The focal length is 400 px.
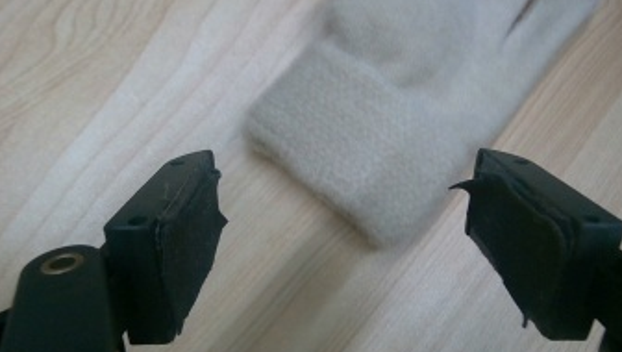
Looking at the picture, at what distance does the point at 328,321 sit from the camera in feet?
0.472

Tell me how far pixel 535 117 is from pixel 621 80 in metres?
0.051

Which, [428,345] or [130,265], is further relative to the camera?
[428,345]

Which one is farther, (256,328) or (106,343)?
(256,328)

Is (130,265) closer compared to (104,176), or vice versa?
(130,265)

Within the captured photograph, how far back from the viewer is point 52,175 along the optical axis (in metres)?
0.150

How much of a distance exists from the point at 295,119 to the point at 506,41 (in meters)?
0.109

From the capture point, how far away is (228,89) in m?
0.167

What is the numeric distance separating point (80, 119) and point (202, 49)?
5.6 cm

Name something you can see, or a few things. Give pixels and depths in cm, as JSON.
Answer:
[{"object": "cuff", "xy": [389, 121], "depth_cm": 16.0}]

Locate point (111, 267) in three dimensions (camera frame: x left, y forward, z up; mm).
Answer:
(35, 71, -16)

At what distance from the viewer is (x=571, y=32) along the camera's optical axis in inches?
7.44

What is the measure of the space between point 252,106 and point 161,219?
0.092 m

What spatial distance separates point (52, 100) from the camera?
159 millimetres

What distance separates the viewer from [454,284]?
0.152 metres

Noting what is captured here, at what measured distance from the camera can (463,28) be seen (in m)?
0.177

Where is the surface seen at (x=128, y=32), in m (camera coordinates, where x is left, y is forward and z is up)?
(0.076, 0.171, 0.060)

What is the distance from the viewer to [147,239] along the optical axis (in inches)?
2.73
